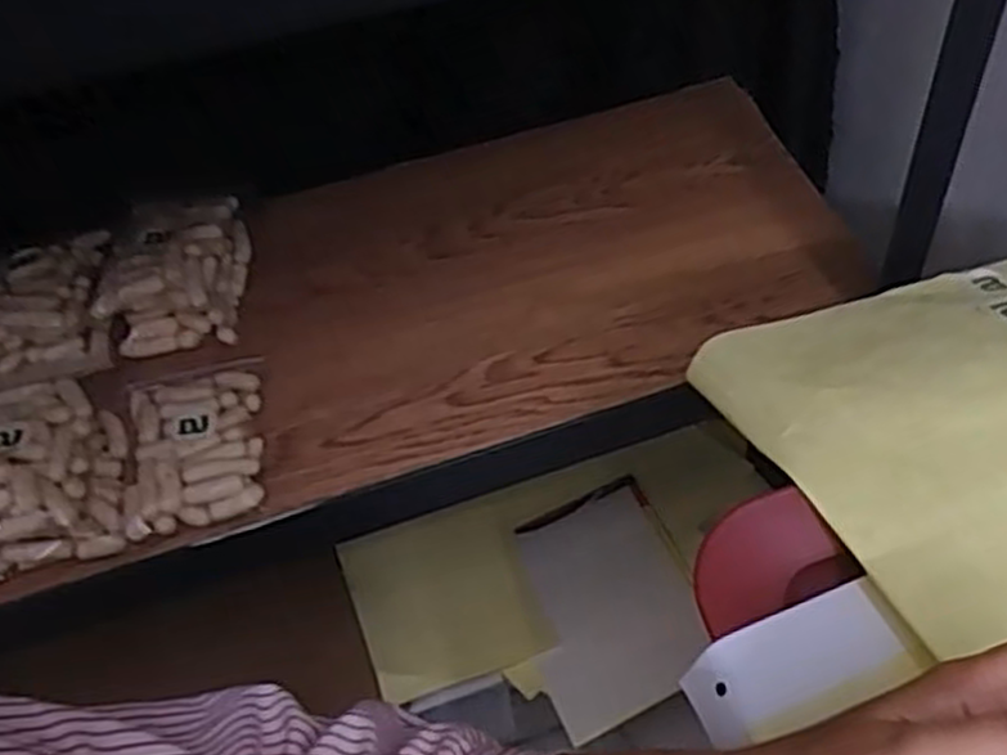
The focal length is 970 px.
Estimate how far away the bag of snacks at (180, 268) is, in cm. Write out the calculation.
Opposite edges: (99, 278), (248, 278)
Real size ≈ 10.5 cm
Size in the image = 248 - 99 = 149 px
Depth = focal length · real size / size in the image = 970 · 10.5 / 149 = 68.4 cm
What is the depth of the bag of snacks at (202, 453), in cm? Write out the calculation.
Opposite edges: (194, 374), (194, 528)
Real size ≈ 9.8 cm
Size in the image = 528 - 374 = 154 px
Depth = focal length · real size / size in the image = 970 · 9.8 / 154 = 61.7 cm
